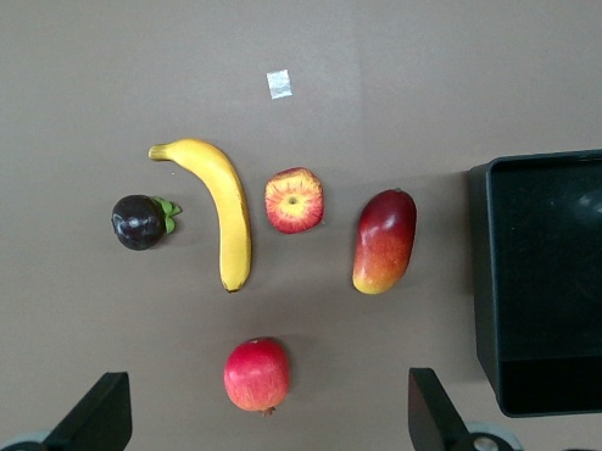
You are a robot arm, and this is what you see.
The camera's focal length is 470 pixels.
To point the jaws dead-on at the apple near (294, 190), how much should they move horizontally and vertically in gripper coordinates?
Aligning the claw with the apple near (294, 190) in the gripper's frame takes 1 mm right and 46 mm up.

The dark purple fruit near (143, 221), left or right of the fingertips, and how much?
163 mm left to line up with the dark purple fruit near (143, 221).

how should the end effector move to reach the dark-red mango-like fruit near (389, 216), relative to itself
I'd say 103 mm right, 18 mm up and 344 mm forward.

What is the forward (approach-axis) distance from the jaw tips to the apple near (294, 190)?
Close to 336 mm.

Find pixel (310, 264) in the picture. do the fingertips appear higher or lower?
The fingertips are lower in the picture.

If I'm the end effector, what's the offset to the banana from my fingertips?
110 mm left, 83 mm up and 366 mm forward from the fingertips.

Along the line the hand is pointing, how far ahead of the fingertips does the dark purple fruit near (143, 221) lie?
About 349 mm along the axis.

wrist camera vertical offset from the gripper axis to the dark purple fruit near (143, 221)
12 mm up.

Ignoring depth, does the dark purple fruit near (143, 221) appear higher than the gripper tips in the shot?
Yes.

